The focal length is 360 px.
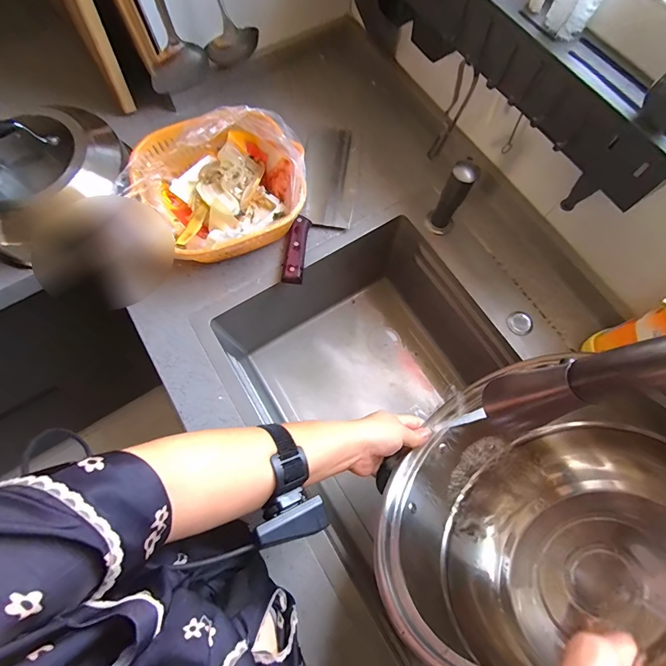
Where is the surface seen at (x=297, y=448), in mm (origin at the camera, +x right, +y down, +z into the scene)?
(-34, 113, 350)

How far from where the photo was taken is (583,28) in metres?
0.37

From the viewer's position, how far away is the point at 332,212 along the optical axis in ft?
1.94

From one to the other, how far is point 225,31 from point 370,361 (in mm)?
596

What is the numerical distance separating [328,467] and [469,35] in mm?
531

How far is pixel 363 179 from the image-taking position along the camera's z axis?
2.018ft

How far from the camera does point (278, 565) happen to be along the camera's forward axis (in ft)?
1.43

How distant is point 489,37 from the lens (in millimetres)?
418

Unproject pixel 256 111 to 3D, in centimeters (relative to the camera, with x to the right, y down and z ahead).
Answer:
(-11.2, -32.6, 53.0)

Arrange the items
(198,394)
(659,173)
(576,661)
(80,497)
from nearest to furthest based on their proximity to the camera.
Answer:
(576,661)
(80,497)
(659,173)
(198,394)

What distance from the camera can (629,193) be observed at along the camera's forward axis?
378 millimetres

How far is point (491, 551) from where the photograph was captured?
43.4 centimetres

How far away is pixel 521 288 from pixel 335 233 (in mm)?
305

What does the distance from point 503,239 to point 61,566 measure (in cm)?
64.3

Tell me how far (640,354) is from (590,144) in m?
0.32

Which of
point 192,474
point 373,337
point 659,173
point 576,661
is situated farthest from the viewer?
point 373,337

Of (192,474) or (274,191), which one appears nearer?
(192,474)

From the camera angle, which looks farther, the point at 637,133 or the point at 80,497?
the point at 637,133

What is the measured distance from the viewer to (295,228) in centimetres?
55.6

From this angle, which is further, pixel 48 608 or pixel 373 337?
pixel 373 337

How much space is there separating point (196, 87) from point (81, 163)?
0.26 meters

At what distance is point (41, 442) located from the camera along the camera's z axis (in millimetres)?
358

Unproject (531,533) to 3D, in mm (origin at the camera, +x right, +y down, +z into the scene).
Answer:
(242, 244, 436)
